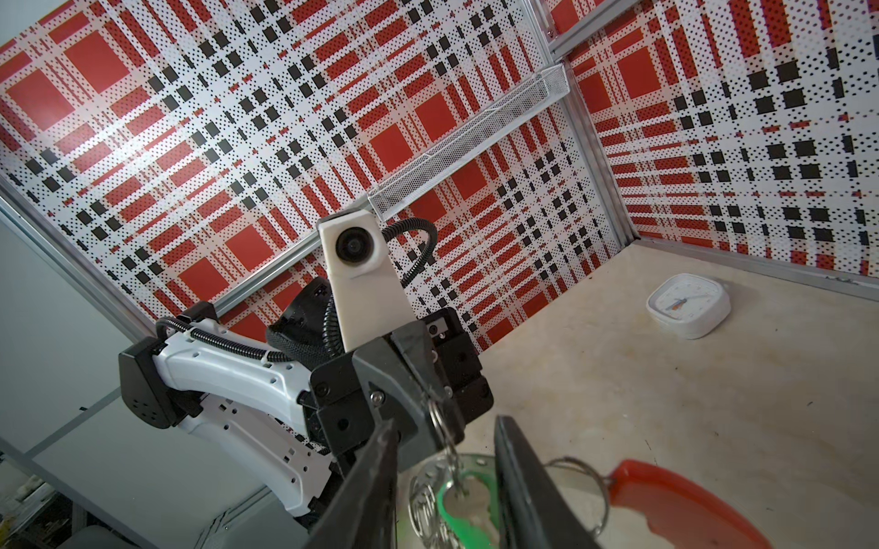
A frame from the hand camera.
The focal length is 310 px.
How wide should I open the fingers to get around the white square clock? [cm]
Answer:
10.0cm
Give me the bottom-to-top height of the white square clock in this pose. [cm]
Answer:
4.2cm
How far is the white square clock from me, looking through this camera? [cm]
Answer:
47.9cm
